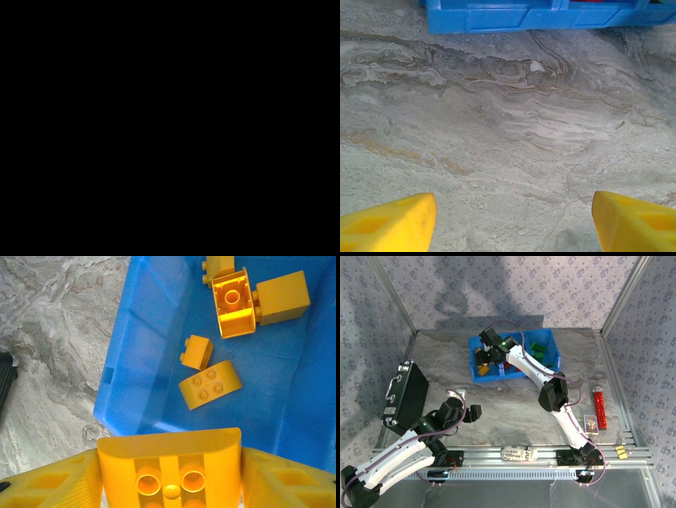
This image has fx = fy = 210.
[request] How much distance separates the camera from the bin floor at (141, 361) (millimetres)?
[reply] 184
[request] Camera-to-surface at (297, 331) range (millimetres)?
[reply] 203
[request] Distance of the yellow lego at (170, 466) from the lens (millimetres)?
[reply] 75
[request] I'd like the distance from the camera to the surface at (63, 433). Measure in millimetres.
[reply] 298
